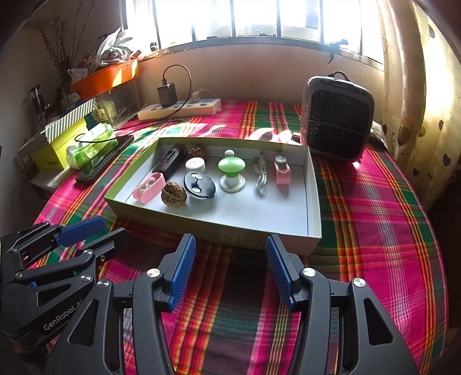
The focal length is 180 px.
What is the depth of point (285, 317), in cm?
11.7
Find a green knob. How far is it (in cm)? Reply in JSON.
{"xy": [231, 166], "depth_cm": 20.7}
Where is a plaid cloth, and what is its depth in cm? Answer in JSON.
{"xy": [231, 324], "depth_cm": 11.7}
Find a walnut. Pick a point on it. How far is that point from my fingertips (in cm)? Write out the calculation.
Where the fingertips would meet: pixel (230, 242), depth ≈ 12.9 cm
Walnut: pixel (173, 196), depth ≈ 19.3 cm
Forward = object depth - fingertip depth = 19.3 - 12.9 = 6.4 cm
Right of the fingertips ≈ -6.3 cm
Down from the fingertips ≈ -3.4 cm
Distance = sqrt(forward^2 + right^2 + down^2) = sqrt(6.4^2 + (-6.3)^2 + (-3.4)^2) = 9.6 cm
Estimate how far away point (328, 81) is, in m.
0.185
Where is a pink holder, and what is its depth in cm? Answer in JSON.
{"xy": [152, 185], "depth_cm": 21.6}
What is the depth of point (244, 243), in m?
0.159
